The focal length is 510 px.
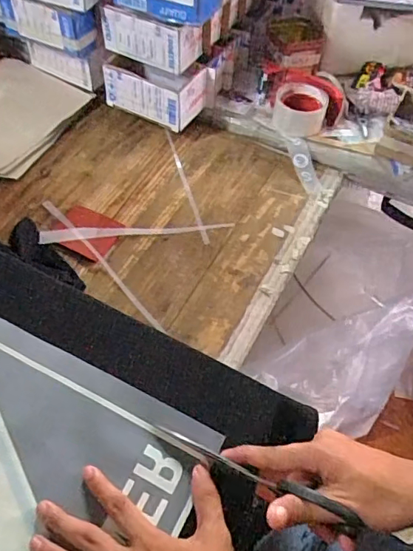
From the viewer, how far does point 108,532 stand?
410mm

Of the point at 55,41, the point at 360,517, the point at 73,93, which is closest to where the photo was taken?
the point at 360,517

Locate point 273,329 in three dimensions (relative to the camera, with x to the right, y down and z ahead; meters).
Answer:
(0.127, 0.102, 0.968)

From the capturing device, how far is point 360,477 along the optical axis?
382 mm

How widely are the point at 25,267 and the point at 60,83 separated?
0.52m

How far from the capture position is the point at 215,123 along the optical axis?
891 millimetres

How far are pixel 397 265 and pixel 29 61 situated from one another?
84.9cm

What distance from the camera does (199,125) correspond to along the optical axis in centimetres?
88.3

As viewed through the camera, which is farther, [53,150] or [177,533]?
[53,150]

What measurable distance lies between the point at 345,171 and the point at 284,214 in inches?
5.57

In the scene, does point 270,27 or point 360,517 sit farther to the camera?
point 270,27

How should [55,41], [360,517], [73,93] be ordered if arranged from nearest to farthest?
[360,517] < [55,41] < [73,93]

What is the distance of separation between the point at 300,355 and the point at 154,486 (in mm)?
467

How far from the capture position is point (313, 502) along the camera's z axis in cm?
38.0

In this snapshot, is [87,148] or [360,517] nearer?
[360,517]

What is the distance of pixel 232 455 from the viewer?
0.42 meters

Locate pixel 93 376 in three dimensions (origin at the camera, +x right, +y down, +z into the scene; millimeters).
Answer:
(-109, 96, 484)

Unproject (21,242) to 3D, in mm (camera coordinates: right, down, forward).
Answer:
(-267, -48, 718)

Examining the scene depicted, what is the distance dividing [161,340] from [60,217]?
1.136 ft

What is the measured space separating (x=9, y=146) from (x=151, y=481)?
0.63m

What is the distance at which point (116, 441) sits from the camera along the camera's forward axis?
0.46 m

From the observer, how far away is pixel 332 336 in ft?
2.75

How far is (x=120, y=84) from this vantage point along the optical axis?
84.3 centimetres
